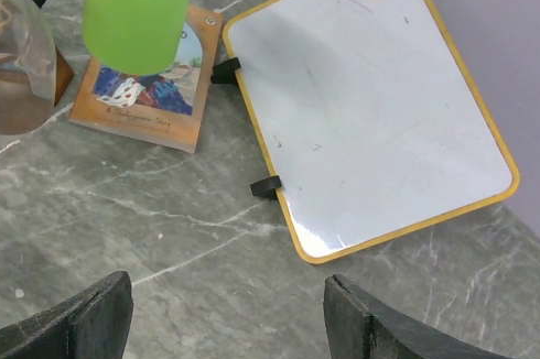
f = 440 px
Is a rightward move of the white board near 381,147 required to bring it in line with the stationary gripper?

no

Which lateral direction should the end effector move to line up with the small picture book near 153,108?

left

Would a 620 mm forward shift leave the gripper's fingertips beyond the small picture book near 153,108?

yes

